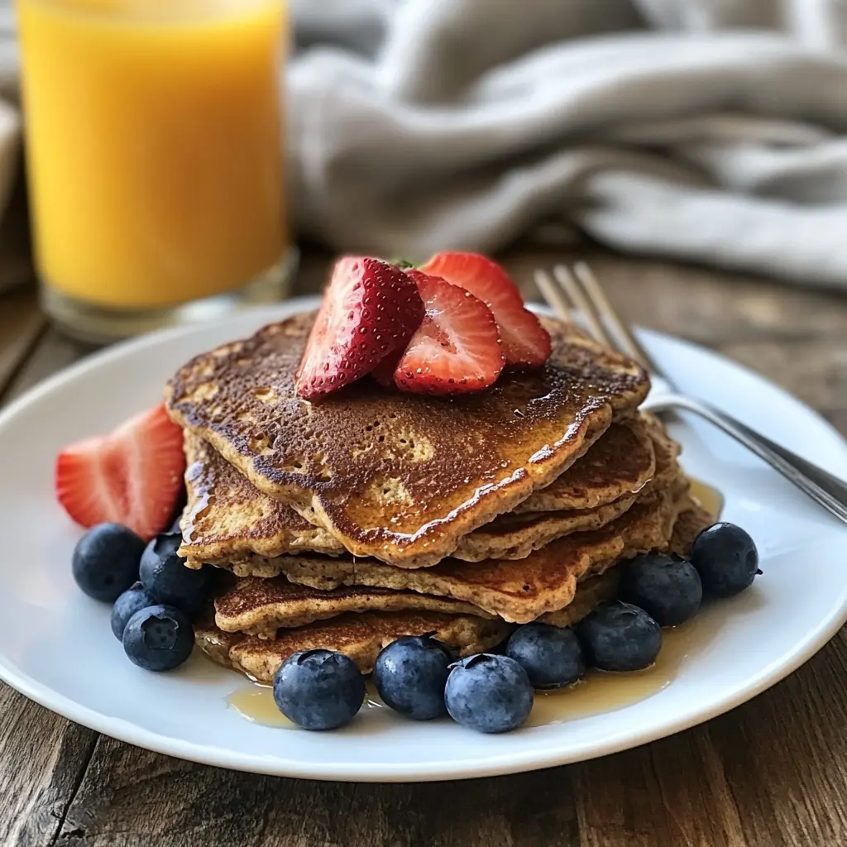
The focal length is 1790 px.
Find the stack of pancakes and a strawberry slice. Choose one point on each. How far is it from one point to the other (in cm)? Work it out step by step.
Stack of pancakes: at (416, 501), depth ≈ 35.1 cm
Strawberry slice: at (358, 323), depth ≈ 36.9 cm
Offset in the image plane ≈ 3.8 cm
Depth offset = 36.9 - 35.1 = 1.8 cm
Total distance = √(offset in the image plane² + depth offset²) = √(3.8² + 1.8²) = 4.2 cm
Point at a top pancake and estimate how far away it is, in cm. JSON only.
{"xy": [399, 437], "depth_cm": 36.7}
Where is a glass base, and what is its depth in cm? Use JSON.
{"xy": [170, 315], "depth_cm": 51.5}
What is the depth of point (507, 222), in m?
0.57
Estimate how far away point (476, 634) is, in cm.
35.3
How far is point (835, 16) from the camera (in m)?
0.59
